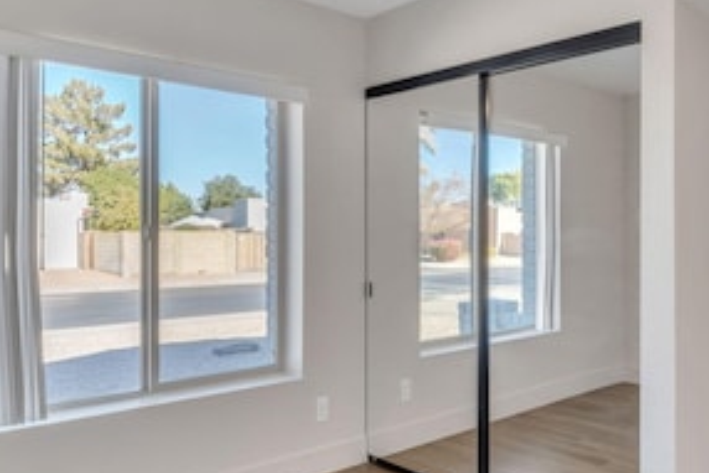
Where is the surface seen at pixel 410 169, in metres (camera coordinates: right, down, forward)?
(0.31, -0.39, 3.75)

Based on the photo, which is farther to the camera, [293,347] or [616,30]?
[293,347]

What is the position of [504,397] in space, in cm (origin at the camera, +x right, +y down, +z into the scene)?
(77, 83, 342)

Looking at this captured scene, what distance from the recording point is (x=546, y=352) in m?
3.43

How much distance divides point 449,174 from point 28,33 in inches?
84.7

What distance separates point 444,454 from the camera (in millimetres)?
3612

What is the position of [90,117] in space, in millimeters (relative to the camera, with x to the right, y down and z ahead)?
(-1167, -525, 2843)

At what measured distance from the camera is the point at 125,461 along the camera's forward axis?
2856 millimetres

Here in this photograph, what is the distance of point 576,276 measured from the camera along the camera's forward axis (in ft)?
10.8

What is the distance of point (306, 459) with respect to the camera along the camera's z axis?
11.4ft

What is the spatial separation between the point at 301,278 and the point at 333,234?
310 millimetres

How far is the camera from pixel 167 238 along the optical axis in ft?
10.2

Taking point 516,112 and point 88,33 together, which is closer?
point 88,33

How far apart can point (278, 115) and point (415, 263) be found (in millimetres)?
1155

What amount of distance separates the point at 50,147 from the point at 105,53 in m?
0.46

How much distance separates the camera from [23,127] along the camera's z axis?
8.55 ft

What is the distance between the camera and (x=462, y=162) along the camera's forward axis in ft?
11.6

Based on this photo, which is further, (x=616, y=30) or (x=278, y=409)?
(x=278, y=409)

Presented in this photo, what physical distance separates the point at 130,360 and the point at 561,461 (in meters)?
2.15

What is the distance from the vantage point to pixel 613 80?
284 centimetres

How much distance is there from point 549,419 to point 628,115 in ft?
5.17
